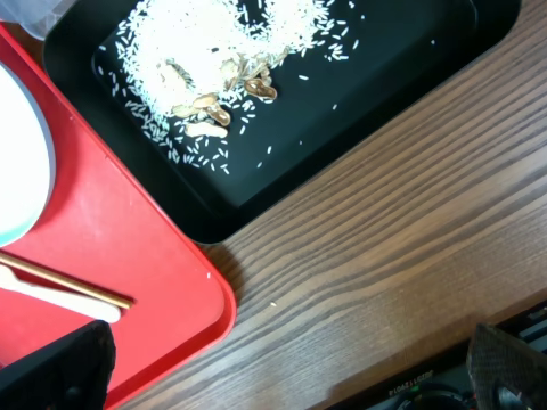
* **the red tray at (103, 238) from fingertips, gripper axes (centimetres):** left 17.3, down 9.7, forward 22.1
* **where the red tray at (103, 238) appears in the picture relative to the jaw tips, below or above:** above
